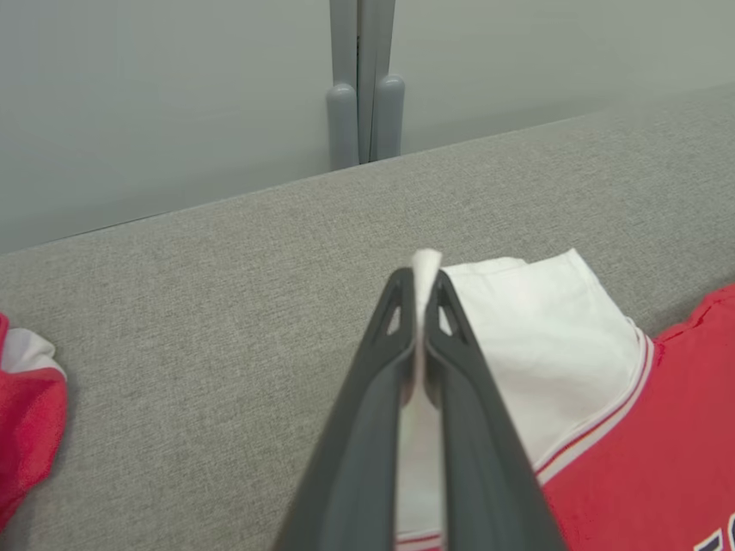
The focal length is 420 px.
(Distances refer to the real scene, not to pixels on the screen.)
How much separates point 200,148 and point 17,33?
0.200 m

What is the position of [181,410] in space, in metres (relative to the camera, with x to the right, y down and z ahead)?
(-0.084, 0.062, 0.201)

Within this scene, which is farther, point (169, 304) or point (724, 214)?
point (724, 214)

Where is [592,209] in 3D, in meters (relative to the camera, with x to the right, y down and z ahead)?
(0.157, -0.046, 0.277)

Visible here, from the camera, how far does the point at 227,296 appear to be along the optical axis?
0.769 ft

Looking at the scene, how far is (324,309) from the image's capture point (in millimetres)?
230

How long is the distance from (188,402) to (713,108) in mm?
502

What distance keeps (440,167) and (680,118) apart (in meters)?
0.250

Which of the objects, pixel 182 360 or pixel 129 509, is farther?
pixel 182 360

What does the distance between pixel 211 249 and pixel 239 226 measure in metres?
0.023

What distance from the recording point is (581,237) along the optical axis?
0.859ft

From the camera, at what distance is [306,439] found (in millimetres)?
194

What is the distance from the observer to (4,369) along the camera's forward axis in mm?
182

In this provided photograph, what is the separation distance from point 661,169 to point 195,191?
55.0cm

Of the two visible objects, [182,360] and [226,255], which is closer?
[182,360]

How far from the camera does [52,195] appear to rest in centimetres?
52.5

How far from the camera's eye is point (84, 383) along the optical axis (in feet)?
0.677

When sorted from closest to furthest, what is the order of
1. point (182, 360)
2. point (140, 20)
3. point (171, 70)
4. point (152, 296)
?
point (182, 360) < point (152, 296) < point (140, 20) < point (171, 70)

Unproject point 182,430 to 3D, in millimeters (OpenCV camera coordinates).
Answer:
(-82, 69, 196)

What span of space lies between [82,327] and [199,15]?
1.097 feet

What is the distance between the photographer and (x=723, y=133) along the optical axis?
13.44 inches

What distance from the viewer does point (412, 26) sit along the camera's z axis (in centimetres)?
48.8

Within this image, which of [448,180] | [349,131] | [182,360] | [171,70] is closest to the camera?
[182,360]
